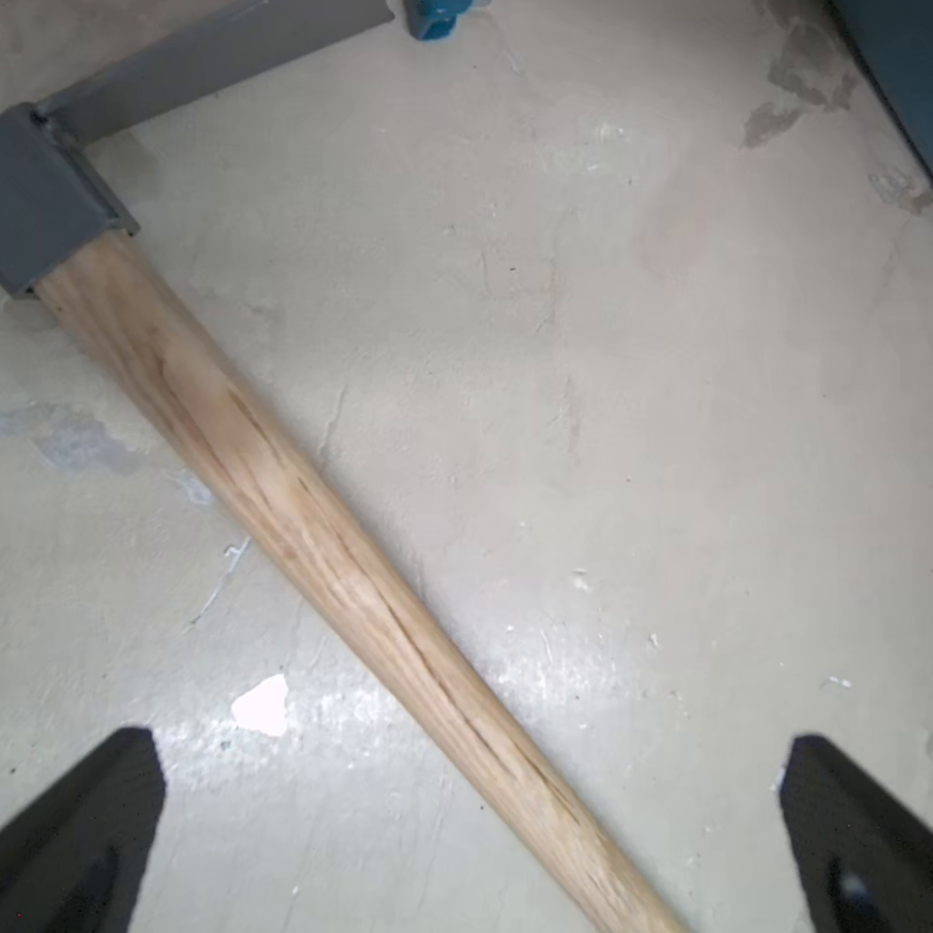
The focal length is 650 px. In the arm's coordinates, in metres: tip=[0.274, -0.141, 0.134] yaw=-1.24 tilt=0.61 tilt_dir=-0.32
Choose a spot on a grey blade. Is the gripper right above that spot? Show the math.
Grey blade: at (325, 16)
Spot straight below the gripper: (352, 592)
Offset right in the image ≈ -0.008 m
Offset up in the image ≈ 0.147 m
Image right, in the arm's axes = (cos(yaw), sin(yaw)) = (cos(-1.24), sin(-1.24)) = (0.325, -0.946)
Image up, in the arm's axes = (-sin(yaw), cos(yaw)) = (0.946, 0.325)
Move = offset right × image right + offset up × image up = -0.008 × (0.325, -0.946) + 0.147 × (0.946, 0.325) = (0.136, 0.055) m
Target = tip + move = (0.274, -0.141) + (0.136, 0.055) = (0.410, -0.086) m
Length of the move = √(0.136² + 0.055²) = 0.147 m
Lined up (within 0.02 m)? 0.147 ≥ 0.02, so no
